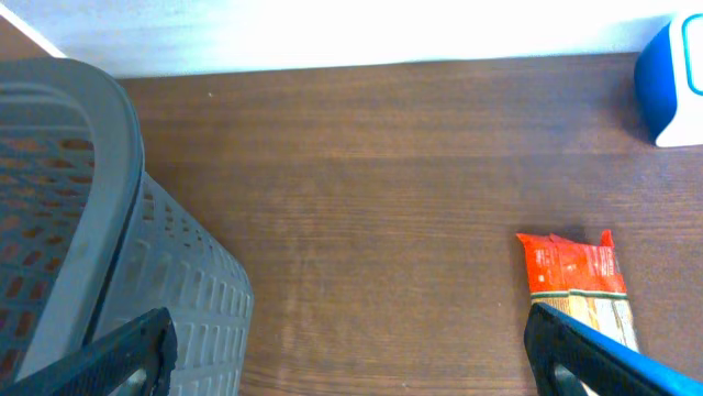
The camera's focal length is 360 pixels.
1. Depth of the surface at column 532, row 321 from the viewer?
roughly 9.3 cm
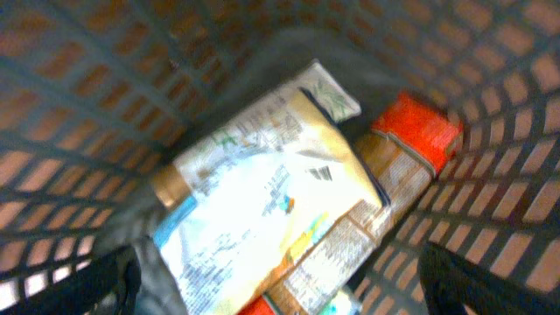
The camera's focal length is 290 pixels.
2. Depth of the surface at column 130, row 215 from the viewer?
roughly 30.2 cm
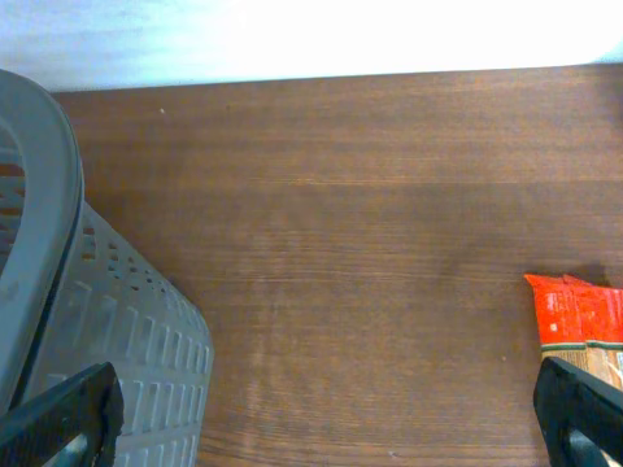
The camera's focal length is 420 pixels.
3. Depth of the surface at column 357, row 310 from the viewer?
roughly 40.0 cm
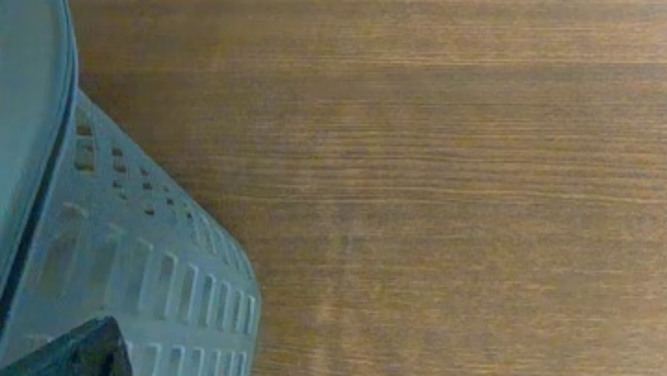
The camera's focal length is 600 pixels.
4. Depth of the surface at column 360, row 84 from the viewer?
roughly 45.6 cm
